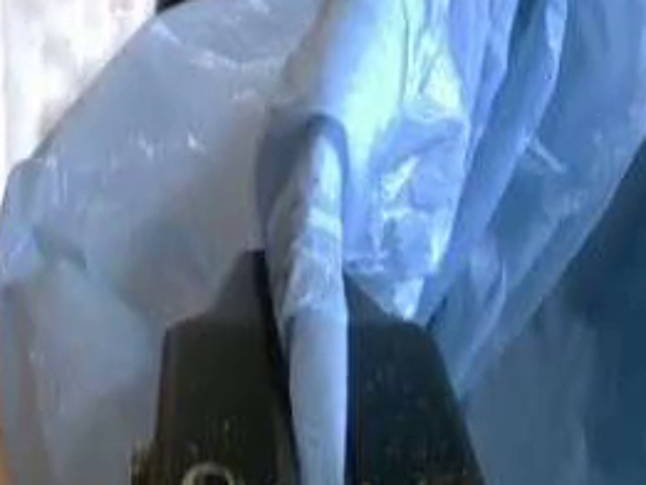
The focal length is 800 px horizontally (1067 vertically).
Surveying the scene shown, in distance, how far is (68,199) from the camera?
0.555 ft

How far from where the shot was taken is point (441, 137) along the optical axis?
15.2 cm

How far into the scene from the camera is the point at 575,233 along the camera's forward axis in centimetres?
19.6

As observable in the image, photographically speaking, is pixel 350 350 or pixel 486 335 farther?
pixel 486 335

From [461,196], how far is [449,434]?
8.6cm

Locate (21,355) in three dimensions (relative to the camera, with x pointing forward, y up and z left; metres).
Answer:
(0.157, -0.017, 0.062)

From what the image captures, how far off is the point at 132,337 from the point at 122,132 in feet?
0.14

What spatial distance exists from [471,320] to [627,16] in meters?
0.06

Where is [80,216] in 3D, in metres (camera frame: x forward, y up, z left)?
(0.166, 0.004, 0.052)

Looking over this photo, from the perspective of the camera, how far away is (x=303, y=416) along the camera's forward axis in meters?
0.10

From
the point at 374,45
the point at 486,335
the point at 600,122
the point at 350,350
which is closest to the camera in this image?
the point at 350,350

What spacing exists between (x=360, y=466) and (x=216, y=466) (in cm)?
1.6

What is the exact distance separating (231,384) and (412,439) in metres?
0.02

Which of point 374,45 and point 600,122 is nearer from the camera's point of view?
point 374,45

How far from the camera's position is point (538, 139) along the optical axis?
0.596 ft

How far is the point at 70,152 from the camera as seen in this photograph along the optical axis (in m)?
0.18

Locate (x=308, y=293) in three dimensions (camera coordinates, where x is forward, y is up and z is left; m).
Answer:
(0.104, -0.005, 0.002)

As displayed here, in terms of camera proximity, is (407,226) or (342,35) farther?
(407,226)

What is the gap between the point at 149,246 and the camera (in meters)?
0.16

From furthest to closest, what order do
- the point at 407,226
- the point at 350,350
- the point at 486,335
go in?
1. the point at 486,335
2. the point at 407,226
3. the point at 350,350

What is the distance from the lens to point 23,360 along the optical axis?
0.16 m

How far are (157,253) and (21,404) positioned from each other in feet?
0.12

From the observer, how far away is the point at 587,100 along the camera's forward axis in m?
0.18
